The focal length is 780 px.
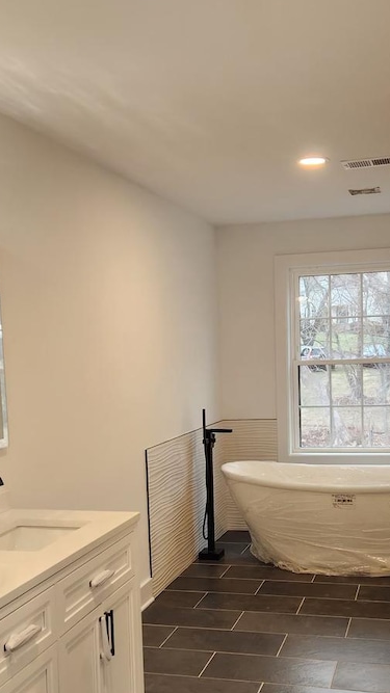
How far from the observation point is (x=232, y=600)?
4388 millimetres

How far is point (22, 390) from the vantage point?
10.3 feet

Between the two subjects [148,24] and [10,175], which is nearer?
[148,24]

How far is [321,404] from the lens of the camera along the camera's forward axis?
606cm

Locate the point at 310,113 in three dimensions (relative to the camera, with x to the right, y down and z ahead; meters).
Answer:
(0.48, -0.95, 3.28)

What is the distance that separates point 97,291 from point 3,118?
1.01 meters

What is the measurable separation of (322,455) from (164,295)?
1.93m

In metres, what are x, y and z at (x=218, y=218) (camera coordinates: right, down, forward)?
(0.18, -0.93, 5.84)

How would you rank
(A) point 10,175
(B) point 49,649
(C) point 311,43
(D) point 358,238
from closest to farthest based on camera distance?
(B) point 49,649, (C) point 311,43, (A) point 10,175, (D) point 358,238

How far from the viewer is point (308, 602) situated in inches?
171

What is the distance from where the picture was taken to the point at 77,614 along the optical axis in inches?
92.2

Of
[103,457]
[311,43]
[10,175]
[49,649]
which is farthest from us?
[103,457]

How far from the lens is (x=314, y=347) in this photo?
6.08 metres

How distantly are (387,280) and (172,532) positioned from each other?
2.55 metres

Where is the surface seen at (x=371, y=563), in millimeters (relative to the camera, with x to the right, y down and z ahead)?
(1126, 1382, 4787)

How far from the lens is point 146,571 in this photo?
4.34m

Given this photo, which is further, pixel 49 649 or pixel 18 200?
pixel 18 200

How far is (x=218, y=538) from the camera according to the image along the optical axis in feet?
19.2

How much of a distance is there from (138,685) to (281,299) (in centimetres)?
374

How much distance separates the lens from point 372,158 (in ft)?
13.4

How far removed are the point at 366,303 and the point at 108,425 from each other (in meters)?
2.77

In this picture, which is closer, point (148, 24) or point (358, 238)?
point (148, 24)

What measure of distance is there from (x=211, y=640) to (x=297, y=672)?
1.85 feet
